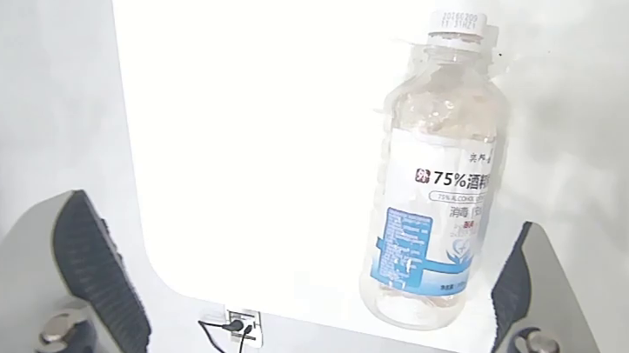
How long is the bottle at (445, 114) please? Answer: 17.7 cm.
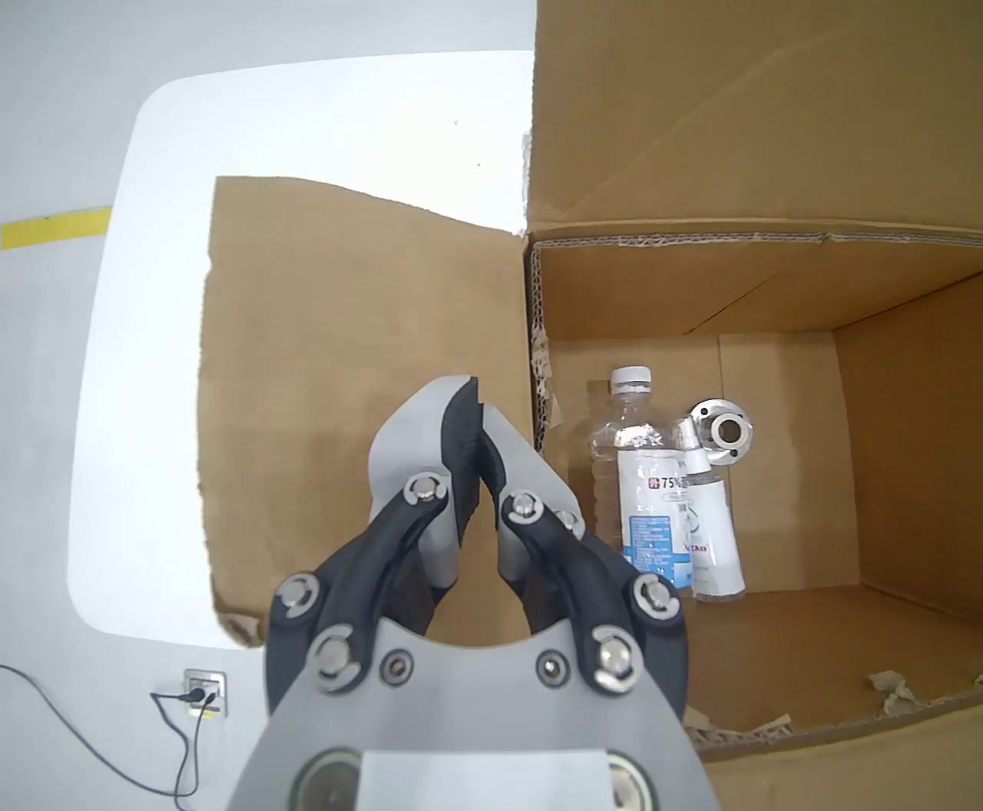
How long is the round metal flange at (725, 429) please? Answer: 5.5 cm.
